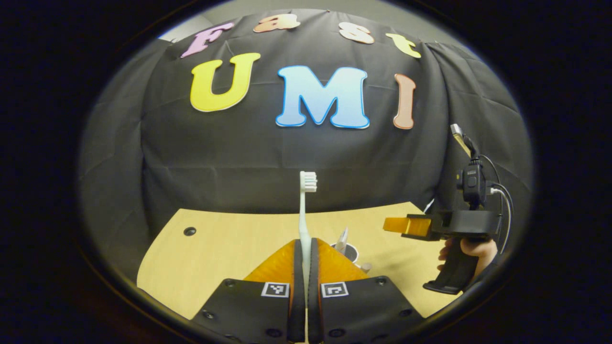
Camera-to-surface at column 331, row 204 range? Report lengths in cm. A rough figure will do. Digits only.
75
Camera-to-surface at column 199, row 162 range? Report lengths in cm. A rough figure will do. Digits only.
58
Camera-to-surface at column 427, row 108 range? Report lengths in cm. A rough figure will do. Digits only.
59
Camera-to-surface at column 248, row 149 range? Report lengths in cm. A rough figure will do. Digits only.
60
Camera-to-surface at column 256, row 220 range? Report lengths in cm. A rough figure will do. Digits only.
59
